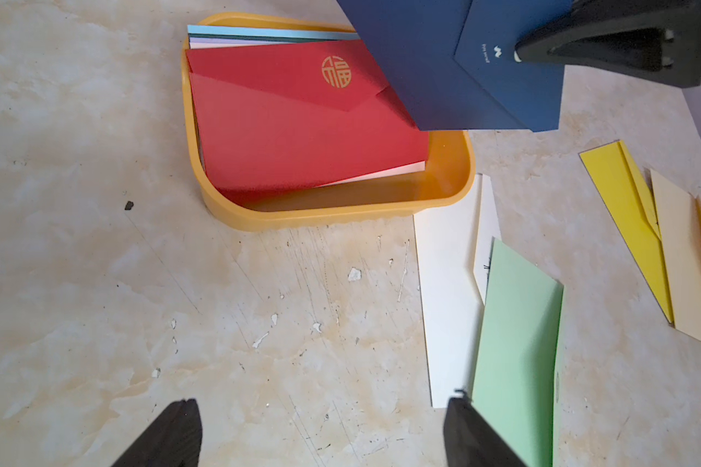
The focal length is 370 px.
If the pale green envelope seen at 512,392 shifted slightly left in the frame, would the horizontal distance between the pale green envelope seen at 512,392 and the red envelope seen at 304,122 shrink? yes
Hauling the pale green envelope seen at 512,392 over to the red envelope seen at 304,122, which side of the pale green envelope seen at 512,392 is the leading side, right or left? left
